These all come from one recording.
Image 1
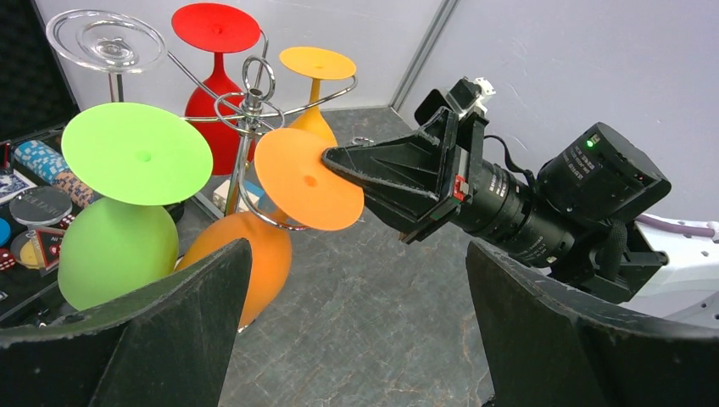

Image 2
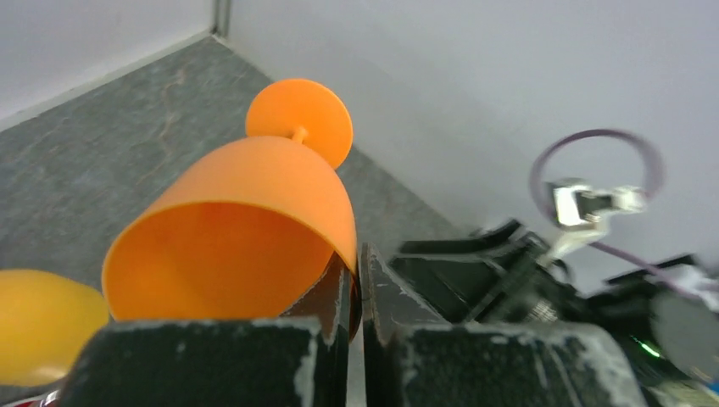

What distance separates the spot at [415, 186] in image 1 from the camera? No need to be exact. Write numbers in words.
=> twenty-six centimetres
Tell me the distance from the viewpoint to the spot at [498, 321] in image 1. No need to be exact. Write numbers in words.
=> eleven centimetres
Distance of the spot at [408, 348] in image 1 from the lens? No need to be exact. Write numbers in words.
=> fifty-eight centimetres
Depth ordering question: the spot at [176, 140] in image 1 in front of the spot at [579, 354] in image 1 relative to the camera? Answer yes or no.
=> no
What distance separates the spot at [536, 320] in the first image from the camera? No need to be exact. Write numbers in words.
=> nine centimetres
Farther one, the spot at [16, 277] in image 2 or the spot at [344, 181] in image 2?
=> the spot at [344, 181] in image 2
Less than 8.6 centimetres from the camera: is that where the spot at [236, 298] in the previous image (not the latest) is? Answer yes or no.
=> no
